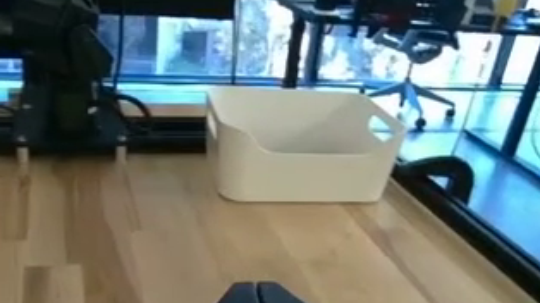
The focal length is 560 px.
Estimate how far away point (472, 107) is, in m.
3.665
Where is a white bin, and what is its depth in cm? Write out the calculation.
Location: (329, 157)
Edges: (208, 142), (398, 148)
Size in pixels = √((398 - 208)² + (148 - 142)²) = 190 px
True size ≈ 19.3 cm
Distance from the camera = focal length · true size / size in pixels = 560 · 19.3 / 190 = 56.9 cm
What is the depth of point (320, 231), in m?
0.527
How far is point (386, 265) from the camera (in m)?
0.485
